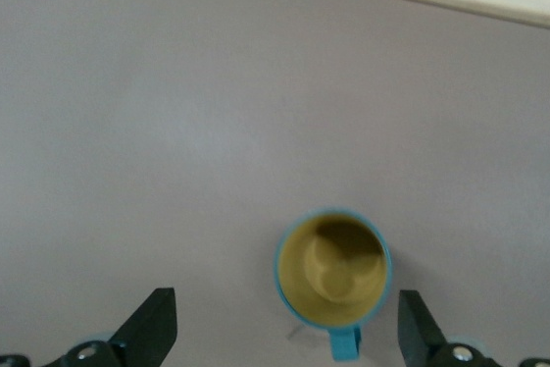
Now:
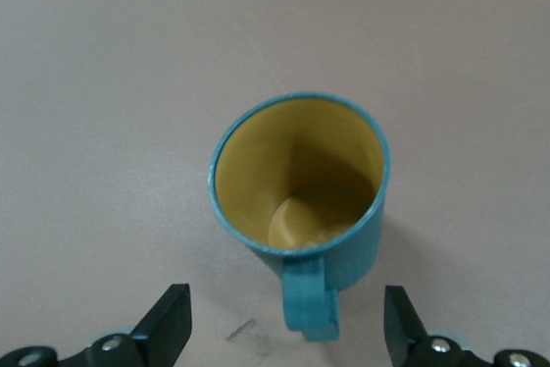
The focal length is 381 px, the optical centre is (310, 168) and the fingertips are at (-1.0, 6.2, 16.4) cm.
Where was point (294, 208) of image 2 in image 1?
[321, 244]
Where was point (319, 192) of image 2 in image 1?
[338, 231]
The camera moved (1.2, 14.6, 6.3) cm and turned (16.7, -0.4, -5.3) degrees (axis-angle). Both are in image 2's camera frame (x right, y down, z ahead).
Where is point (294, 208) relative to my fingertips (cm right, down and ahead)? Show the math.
Match in image 1: (321, 244)
Lens distortion: small
Corrected for the turn = (321, 244) rotated by (-16.7, 0.4, 5.3) degrees = (312, 371)
Disparity in y = 371 - 208 = 163 px
Pixels from centre = 371 - 168 = 203 px
Depth = (focal length * move down - pixels from centre * move ahead) / disparity = (381 * 14.6 - 203 * 6.3) / 163 = (5562.6 - 1278.9) / 163 = 4283.7 / 163 = 26.3 cm
Right of the camera = (x - centre x) * depth / focal length = (294 - 310) * 26.3 / 381 = -1.1 cm
Down from the camera = (y - centre y) * depth / focal length = (208 - 168) * 26.3 / 381 = 2.8 cm
Offset = (right, down, depth) - fingertips = (-1.1, 2.8, 26.3) - (-1.0, 6.2, 16.4) = (-0.1, -3.4, 9.9) cm
Is that point where the fingertips would close? no
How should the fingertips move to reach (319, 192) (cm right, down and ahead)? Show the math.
Match in image 1: (338, 231)
Lens distortion: small
Corrected for the turn = (338, 231) rotated by (-16.7, 0.4, 5.3) degrees = (332, 357)
Disparity in y = 357 - 192 = 165 px
Pixels from centre = 357 - 168 = 189 px
Depth = (focal length * move down - pixels from centre * move ahead) / disparity = (381 * 14.6 - 189 * 6.3) / 165 = (5562.6 - 1190.7) / 165 = 4371.9 / 165 = 26.5 cm
Right of the camera = (x - centre x) * depth / focal length = (319 - 310) * 26.5 / 381 = 0.6 cm
Down from the camera = (y - centre y) * depth / focal length = (192 - 168) * 26.5 / 381 = 1.7 cm
Offset = (right, down, depth) - fingertips = (0.6, 1.7, 26.5) - (-1.0, 6.2, 16.4) = (1.6, -4.5, 10.1) cm
Is that point where the fingertips would close? no
